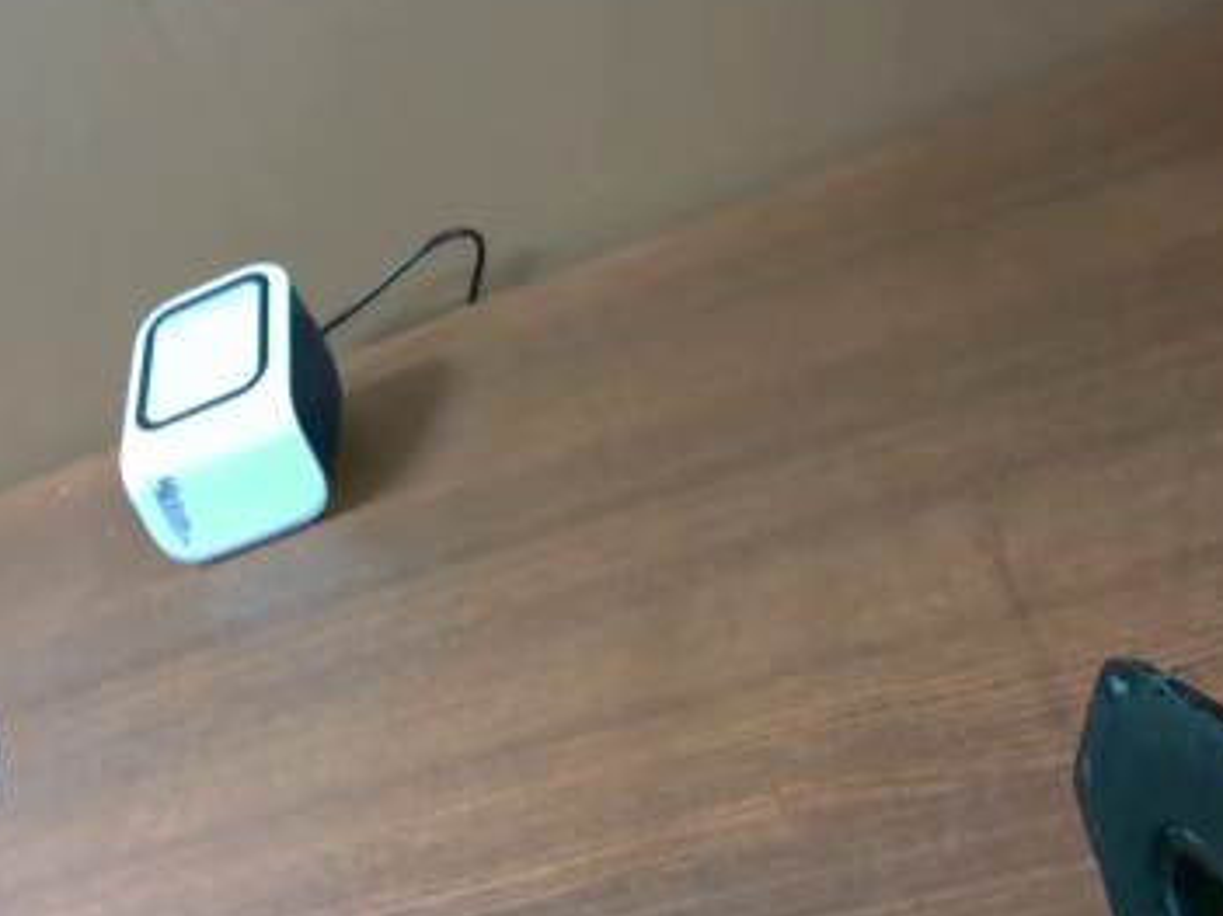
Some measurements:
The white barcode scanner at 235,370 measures 4.3 inches across.
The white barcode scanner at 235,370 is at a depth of 20.6 inches.
